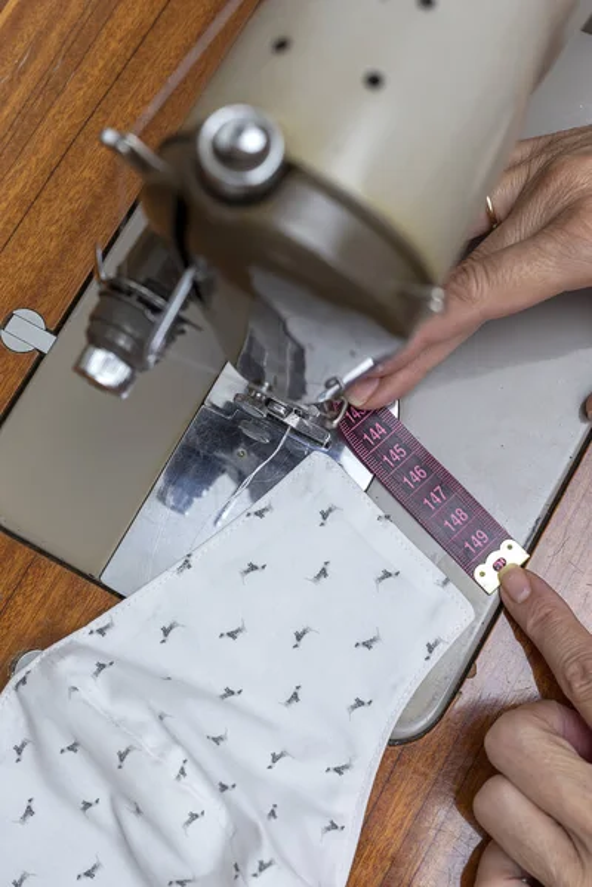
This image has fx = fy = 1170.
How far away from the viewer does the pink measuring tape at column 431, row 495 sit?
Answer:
39.8 centimeters
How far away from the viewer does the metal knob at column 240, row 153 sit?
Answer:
24.9 centimeters
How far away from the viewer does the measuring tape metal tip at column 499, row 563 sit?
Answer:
39.8 centimeters
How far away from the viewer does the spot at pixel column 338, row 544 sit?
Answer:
39.8 centimeters
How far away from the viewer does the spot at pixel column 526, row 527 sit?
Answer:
39.9 centimeters
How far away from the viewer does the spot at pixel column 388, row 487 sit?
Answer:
39.9 centimeters
